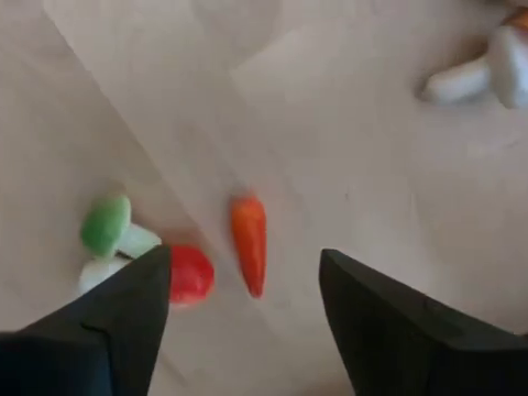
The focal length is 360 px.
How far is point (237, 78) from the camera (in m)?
0.141
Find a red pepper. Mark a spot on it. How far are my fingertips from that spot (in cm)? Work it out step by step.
Where the fingertips would meet: pixel (250, 260), depth ≈ 10.9 cm
Red pepper: pixel (190, 267), depth ≈ 15.8 cm
Forward = object depth - fingertip depth = 15.8 - 10.9 = 4.9 cm
Right of the fingertips ≈ -2.2 cm
Down from the fingertips ≈ 1.2 cm
Total distance = √(forward² + right² + down²) = √(4.9² + (-2.2)² + 1.2²) = 5.5 cm
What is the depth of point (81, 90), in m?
0.143
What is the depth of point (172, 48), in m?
0.136
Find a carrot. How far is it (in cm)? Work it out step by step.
Position in the image: (248, 207)
Edges: (235, 247), (265, 246)
Size in pixels = √((265 - 235)² + (247 - 246)²) = 30 px
Actual size ≈ 1.4 cm
Distance = focal length × actual size / size in pixels = 360 × 1.4 / 30 = 16.8 cm
